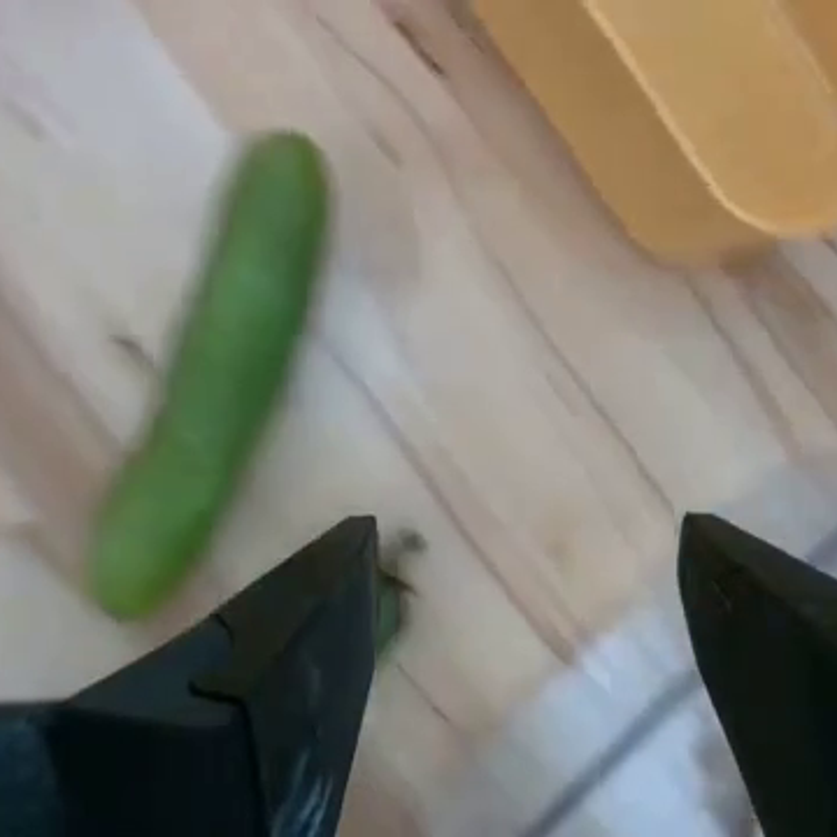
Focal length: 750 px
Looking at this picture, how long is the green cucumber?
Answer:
Maybe 16.1 cm.
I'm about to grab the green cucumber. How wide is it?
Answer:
About 3.3 cm, judging by the image.
